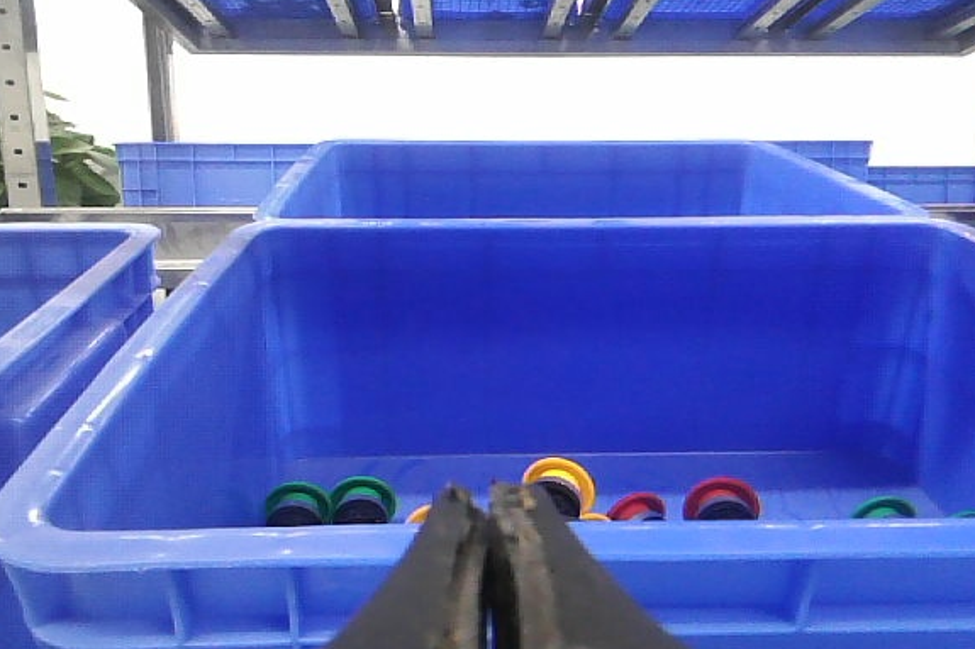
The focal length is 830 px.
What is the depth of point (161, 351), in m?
0.320
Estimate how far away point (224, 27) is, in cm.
196.9
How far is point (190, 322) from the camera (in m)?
0.356
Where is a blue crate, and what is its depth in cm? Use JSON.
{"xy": [5, 356], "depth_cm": 31.5}
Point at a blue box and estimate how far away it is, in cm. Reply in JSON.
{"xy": [368, 180], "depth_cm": 80.5}
